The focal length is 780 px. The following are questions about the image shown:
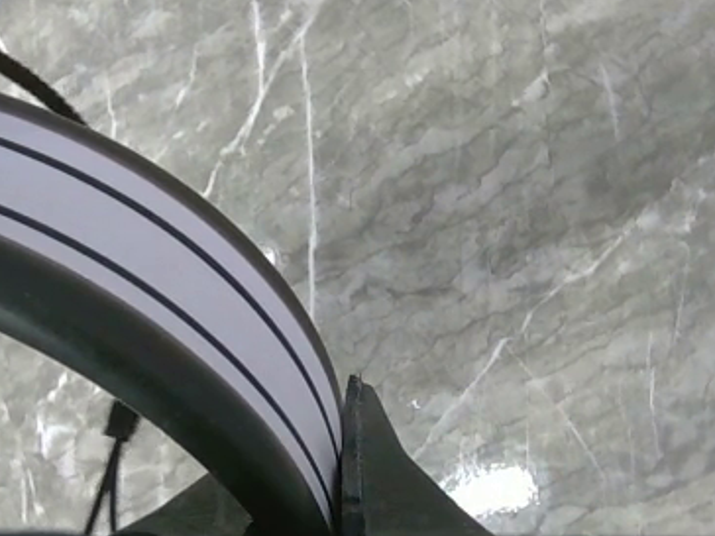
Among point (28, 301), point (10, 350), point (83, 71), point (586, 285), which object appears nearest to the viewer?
point (28, 301)

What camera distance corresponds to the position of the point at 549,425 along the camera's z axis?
31.2cm

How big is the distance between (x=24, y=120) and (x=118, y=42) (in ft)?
0.952

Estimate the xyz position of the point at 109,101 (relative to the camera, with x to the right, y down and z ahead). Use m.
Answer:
(-0.115, -0.077, 0.362)

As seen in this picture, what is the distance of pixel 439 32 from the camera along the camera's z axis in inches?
12.35

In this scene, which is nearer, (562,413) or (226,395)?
(226,395)

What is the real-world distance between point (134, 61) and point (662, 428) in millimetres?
277

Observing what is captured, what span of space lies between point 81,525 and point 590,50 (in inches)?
12.84

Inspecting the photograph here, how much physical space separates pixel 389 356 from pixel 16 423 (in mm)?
205

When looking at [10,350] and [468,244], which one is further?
[10,350]

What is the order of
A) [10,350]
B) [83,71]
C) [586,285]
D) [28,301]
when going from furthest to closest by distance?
[10,350] → [83,71] → [586,285] → [28,301]

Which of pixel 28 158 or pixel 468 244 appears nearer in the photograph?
pixel 28 158

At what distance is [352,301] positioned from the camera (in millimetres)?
333

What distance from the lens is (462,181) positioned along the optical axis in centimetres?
31.5

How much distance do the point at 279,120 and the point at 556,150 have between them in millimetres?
118

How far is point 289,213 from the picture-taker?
0.339 m

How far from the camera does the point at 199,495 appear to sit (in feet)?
0.292

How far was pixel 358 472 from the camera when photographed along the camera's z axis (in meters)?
0.097

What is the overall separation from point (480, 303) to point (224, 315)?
23.6 cm

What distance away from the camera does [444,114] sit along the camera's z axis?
315mm

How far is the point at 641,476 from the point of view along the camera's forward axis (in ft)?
0.990

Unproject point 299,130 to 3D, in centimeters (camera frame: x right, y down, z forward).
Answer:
(-2.5, -5.9, 33.5)

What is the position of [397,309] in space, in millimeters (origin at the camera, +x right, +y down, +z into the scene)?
(17, 18, 327)
